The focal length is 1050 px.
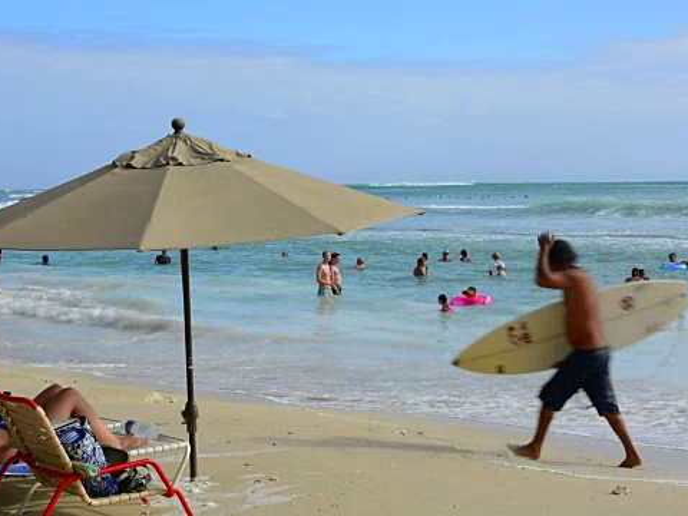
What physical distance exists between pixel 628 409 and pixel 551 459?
2.32 m

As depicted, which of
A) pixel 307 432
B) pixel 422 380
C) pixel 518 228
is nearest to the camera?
pixel 307 432

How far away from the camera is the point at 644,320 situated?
836 cm

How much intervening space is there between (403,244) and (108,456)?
33709mm

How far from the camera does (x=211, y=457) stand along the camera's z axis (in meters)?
6.86

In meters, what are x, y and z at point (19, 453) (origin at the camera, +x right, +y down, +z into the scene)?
(-1.59, 0.96, 5.09)

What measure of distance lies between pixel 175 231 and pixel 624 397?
674 cm

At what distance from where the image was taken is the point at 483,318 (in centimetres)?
1653

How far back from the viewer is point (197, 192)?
5.02 m

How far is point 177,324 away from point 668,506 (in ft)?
37.3

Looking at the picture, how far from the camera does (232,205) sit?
16.2 feet

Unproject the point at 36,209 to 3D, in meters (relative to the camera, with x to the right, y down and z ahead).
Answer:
(-1.51, -0.24, 5.12)

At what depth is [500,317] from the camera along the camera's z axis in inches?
661

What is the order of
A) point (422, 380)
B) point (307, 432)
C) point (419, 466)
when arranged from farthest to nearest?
point (422, 380) → point (307, 432) → point (419, 466)

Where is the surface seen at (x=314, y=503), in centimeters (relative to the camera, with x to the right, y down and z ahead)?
(-16, 135, 575)

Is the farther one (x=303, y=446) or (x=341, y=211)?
(x=303, y=446)

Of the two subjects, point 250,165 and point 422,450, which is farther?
point 422,450

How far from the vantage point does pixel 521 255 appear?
31.9 meters

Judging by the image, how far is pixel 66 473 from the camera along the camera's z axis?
4.83 meters

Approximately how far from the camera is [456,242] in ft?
129

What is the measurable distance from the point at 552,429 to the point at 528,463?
171 centimetres

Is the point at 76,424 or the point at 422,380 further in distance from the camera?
the point at 422,380

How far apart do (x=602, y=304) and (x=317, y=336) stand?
7.20 meters
